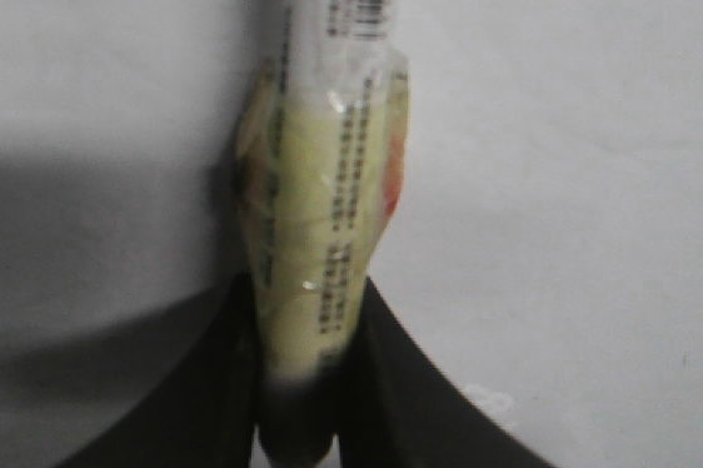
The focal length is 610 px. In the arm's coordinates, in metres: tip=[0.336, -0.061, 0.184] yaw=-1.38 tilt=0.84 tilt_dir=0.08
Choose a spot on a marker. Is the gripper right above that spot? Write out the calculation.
Marker: pixel (334, 158)
Spot straight below the gripper: (301, 320)
Error right in the image: about -0.004 m
Error up in the image: about 0.011 m
Image right, in the arm's axes = (cos(yaw), sin(yaw)) = (cos(-1.38), sin(-1.38)) = (0.190, -0.982)
Image up, in the arm's axes = (-sin(yaw), cos(yaw)) = (0.982, 0.190)
Move = error right * image right + error up * image up = -0.004 * (0.190, -0.982) + 0.011 * (0.982, 0.190) = (0.010, 0.006) m
Target = tip + move = (0.336, -0.061) + (0.010, 0.006) = (0.346, -0.055) m
Distance to move = sqrt(0.010^2 + 0.006^2) = 0.012 m
Lined up (within 0.02 m)? 0.012 < 0.02, so yes
